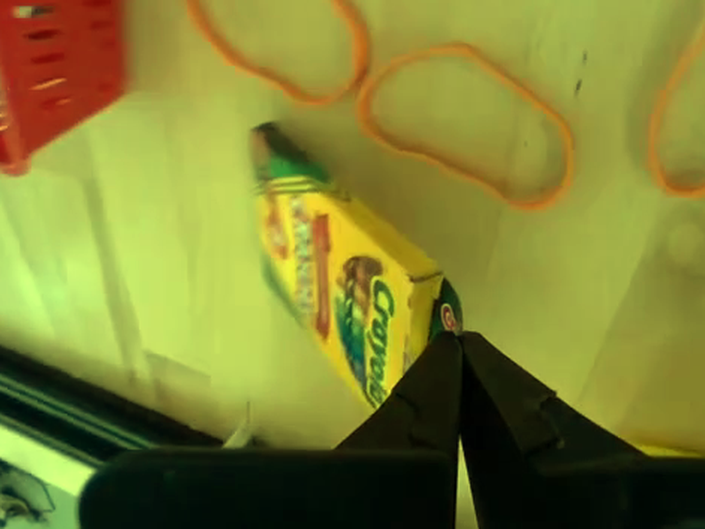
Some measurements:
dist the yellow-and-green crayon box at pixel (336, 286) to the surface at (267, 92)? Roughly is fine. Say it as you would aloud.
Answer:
Eighty millimetres.
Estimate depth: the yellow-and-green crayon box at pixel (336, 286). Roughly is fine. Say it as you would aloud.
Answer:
One hundred forty-four millimetres.
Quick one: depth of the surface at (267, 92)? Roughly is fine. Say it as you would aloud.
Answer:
One hundred seventy-eight millimetres.
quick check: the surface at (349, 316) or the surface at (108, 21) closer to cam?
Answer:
The surface at (349, 316).
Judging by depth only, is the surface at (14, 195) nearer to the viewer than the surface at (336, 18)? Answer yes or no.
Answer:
No.
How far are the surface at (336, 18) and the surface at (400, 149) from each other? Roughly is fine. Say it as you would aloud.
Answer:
Forty-five millimetres.
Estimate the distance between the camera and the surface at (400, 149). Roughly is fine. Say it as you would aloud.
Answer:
One hundred sixty-five millimetres.
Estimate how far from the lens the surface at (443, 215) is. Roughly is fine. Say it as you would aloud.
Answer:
One hundred seventy millimetres.
